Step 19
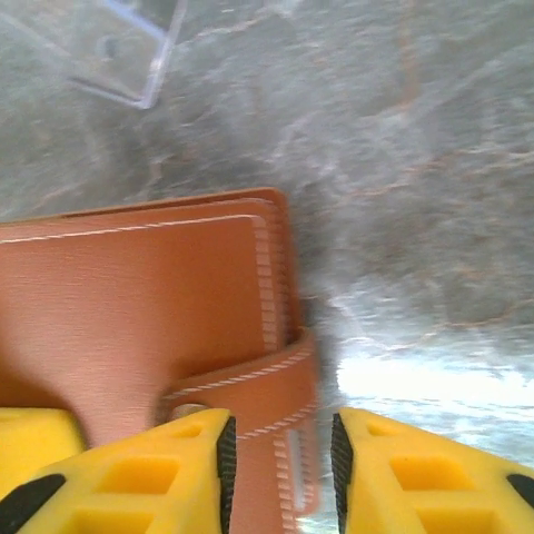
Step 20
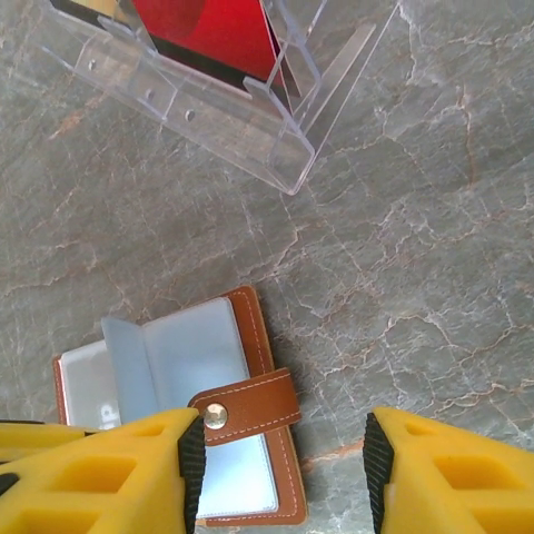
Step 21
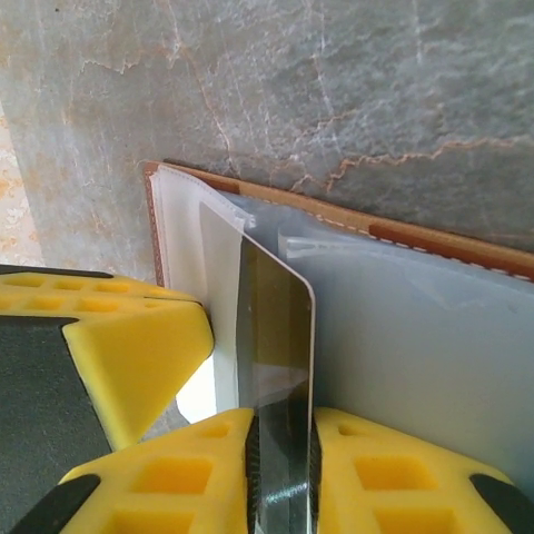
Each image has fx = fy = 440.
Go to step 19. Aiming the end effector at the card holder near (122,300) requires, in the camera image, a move up.
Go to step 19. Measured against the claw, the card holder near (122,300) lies left.
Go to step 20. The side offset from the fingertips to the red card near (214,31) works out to 1 inch to the left.
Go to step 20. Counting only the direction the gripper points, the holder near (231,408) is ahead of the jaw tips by 2 inches.
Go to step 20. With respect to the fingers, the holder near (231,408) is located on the left.
